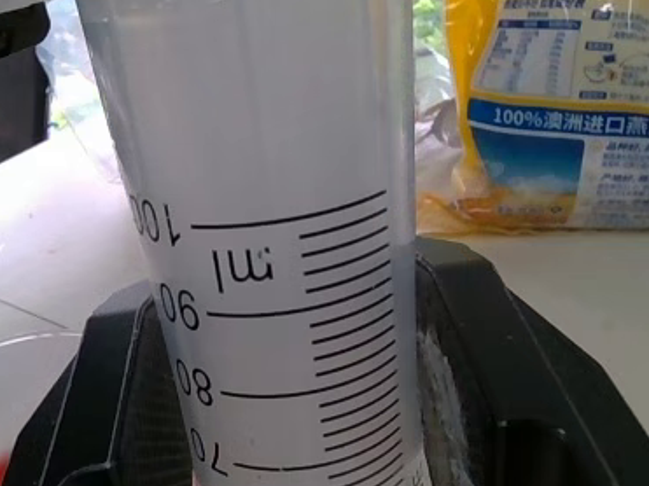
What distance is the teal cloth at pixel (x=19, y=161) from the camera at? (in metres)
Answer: not in this picture
Does this frame include the syringe?
Answer: yes
